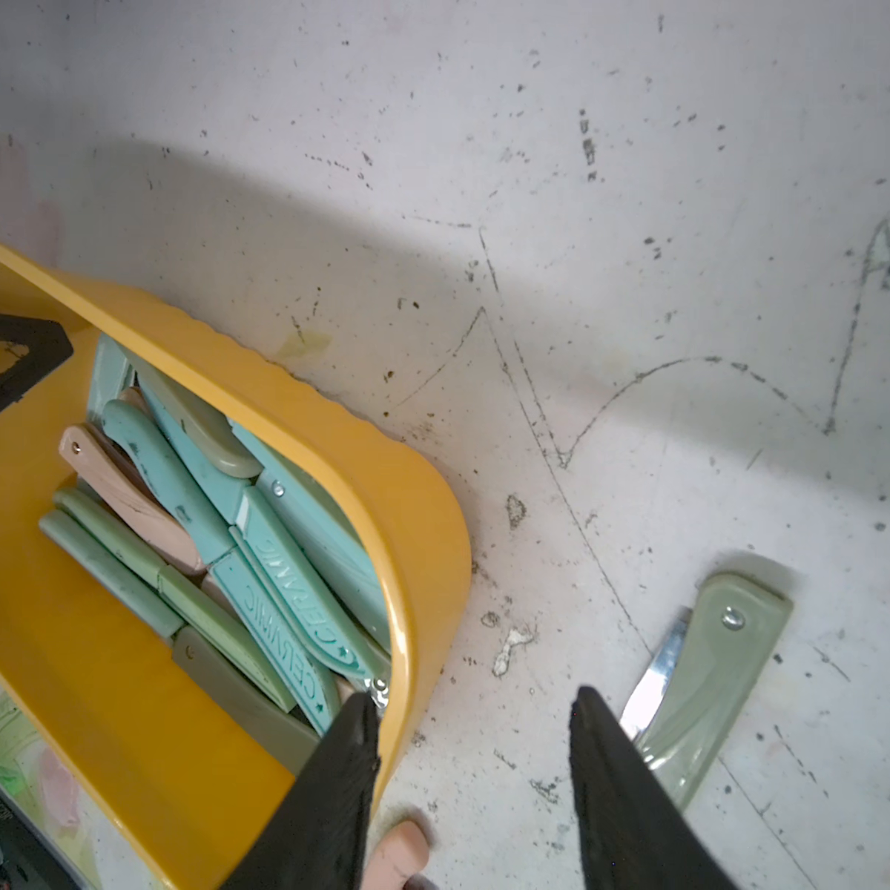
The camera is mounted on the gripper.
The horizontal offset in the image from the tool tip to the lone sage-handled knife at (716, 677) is 7 cm to the right.
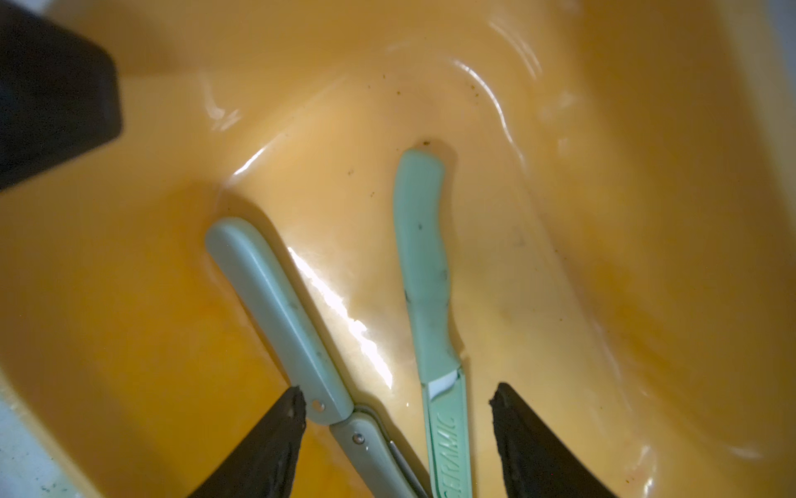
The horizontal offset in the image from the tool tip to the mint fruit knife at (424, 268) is 1 cm to the right.
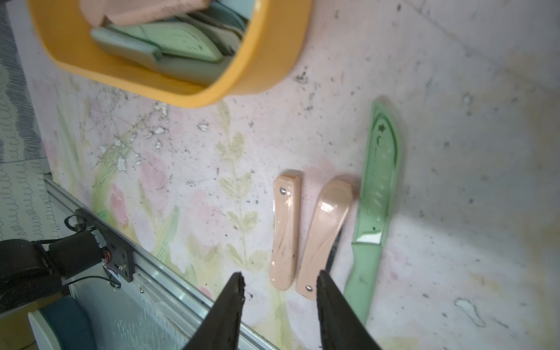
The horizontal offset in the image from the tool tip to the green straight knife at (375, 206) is 6 cm to the right.
